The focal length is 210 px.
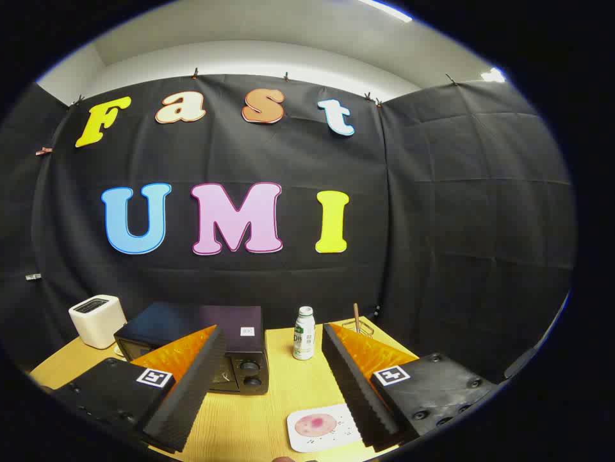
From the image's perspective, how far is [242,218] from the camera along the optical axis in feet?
2.735

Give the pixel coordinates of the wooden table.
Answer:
(252,417)

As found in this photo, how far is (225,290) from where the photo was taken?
0.788 m

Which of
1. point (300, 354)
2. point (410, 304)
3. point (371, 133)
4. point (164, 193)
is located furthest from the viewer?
point (371, 133)

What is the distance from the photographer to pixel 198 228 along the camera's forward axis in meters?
0.767

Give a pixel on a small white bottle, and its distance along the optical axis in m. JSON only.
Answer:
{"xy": [303, 332], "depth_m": 0.510}

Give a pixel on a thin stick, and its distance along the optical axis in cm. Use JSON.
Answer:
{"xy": [356, 317], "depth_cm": 60.5}

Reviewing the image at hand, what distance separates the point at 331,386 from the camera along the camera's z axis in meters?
0.387

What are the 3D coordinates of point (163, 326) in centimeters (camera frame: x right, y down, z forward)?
(-32.0, 25.2, 34.5)

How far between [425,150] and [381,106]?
58.2cm

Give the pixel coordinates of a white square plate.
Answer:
(338, 433)

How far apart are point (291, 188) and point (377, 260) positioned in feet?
2.004

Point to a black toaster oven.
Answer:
(220,341)

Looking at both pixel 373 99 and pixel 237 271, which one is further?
pixel 373 99

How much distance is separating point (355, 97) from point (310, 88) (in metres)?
0.349

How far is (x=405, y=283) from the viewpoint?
1017 millimetres

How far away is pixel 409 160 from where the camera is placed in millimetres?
1037

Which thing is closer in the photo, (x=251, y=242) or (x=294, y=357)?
(x=294, y=357)

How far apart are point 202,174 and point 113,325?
0.791 meters

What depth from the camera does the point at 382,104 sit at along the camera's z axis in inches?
46.70

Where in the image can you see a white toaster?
(97, 319)

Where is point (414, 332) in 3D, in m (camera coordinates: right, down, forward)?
(0.600, 0.600, 0.900)

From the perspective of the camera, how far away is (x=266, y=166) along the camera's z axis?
35.22 inches
